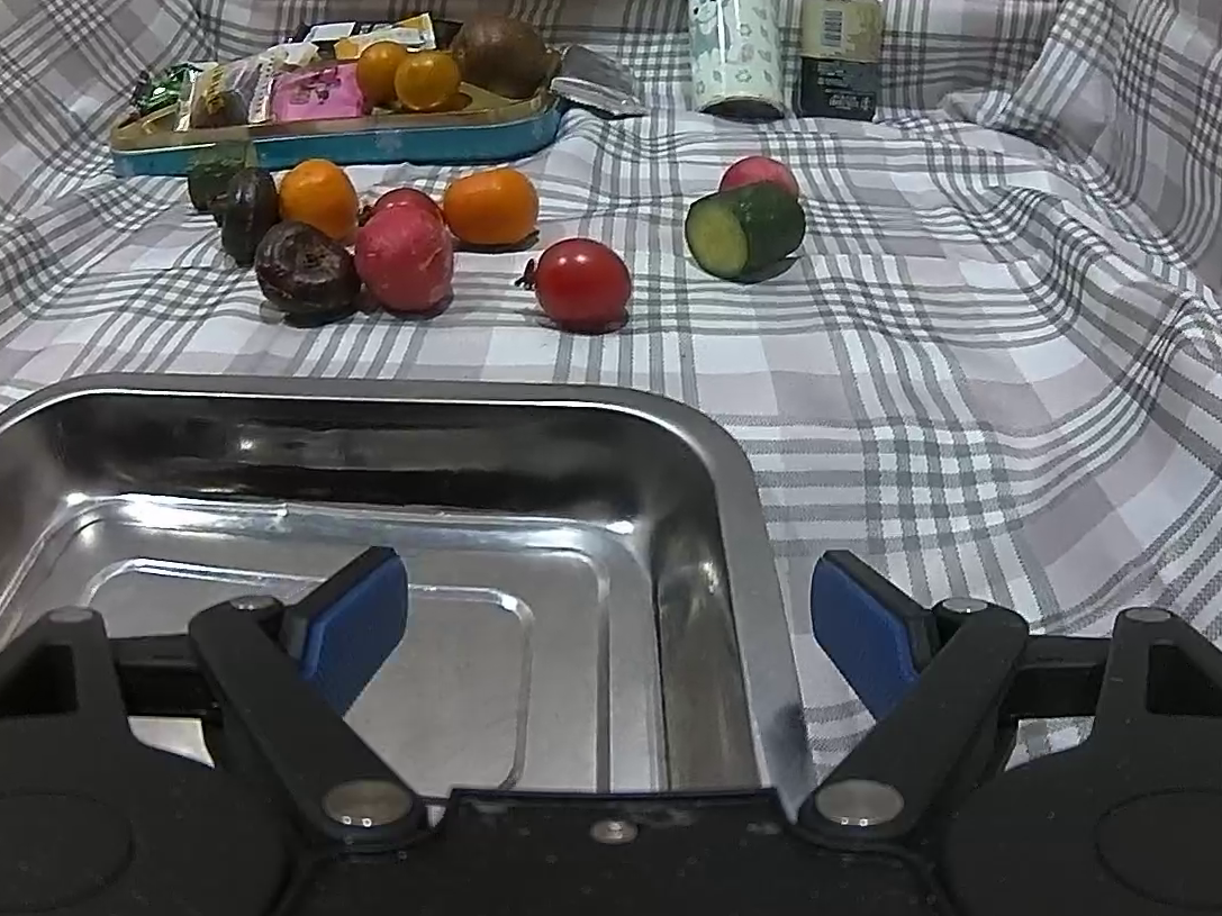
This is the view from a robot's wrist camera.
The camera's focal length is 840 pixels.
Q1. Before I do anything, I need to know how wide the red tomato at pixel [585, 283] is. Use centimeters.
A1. 4 centimeters

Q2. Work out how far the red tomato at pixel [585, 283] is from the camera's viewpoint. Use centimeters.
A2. 31 centimeters

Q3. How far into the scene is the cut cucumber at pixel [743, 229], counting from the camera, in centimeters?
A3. 34 centimeters

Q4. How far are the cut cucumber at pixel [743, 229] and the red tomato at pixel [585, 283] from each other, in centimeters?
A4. 7 centimeters

